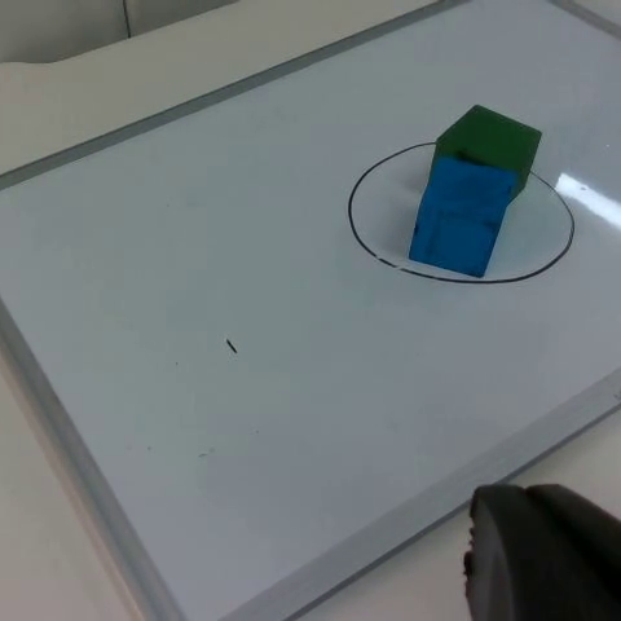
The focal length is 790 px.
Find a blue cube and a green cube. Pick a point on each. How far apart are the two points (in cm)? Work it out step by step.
Blue cube: pixel (467, 197), depth ≈ 48.5 cm
Green cube: pixel (487, 139), depth ≈ 51.8 cm
Offset across the image ≈ 4.9 cm
Depth offset = 51.8 - 48.5 = 3.3 cm
Straight-line distance = √(offset across the image² + depth offset²) = √(4.9² + 3.3²) = 5.9 cm
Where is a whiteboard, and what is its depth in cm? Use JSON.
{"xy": [272, 401], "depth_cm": 45.8}
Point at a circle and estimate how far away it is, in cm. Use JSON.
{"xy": [536, 236], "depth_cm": 53.3}
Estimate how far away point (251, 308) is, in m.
0.51
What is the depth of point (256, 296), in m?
0.51
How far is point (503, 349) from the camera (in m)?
0.47
